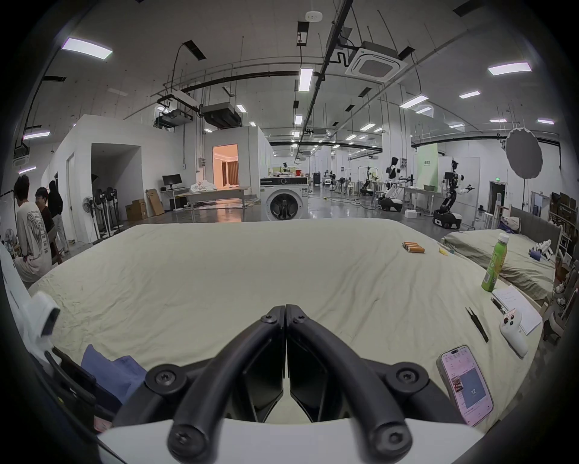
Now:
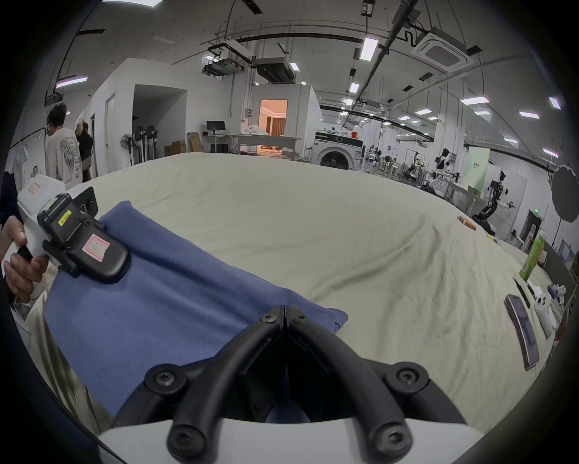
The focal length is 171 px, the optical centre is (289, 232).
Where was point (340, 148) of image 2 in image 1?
[286, 189]
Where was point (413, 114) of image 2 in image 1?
[359, 130]
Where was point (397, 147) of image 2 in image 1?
[349, 167]
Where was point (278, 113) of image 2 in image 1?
[231, 157]
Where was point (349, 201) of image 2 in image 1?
[261, 282]
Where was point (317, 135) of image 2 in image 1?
[263, 181]
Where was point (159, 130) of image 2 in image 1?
[118, 189]
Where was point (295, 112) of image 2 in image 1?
[247, 155]
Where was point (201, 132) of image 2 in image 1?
[159, 188]
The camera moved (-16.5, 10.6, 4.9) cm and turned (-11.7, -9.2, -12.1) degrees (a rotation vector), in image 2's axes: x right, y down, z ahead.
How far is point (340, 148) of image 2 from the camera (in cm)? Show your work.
Same point in image 1: (286, 189)
Lens distortion: too large to triangulate
Depth ~ 178.1 cm
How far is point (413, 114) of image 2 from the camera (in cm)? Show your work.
Same point in image 1: (359, 130)
Lens distortion: too large to triangulate
Depth ~ 514.7 cm
